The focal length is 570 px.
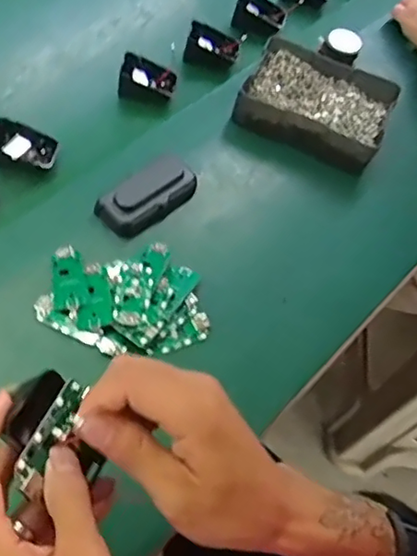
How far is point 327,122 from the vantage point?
650 millimetres

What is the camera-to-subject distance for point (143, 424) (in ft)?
0.987

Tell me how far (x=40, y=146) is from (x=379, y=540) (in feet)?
1.467

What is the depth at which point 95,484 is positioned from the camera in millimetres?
331

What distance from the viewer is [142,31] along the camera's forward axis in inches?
29.81

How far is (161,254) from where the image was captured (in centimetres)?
54.1

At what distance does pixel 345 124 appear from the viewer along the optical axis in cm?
64.9

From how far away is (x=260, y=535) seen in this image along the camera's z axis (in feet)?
1.012

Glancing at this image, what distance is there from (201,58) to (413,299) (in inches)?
18.50

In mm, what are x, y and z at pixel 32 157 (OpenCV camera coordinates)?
(-188, -129, 578)

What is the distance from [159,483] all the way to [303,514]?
8.3 cm

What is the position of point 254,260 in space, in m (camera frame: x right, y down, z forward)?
(0.047, -0.023, 0.676)

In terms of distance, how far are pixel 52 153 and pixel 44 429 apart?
359 millimetres

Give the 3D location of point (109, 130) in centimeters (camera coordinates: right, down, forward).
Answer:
(-11.9, -17.5, 65.2)

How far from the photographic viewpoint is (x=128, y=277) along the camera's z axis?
51.7 centimetres

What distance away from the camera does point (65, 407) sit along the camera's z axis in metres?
0.310
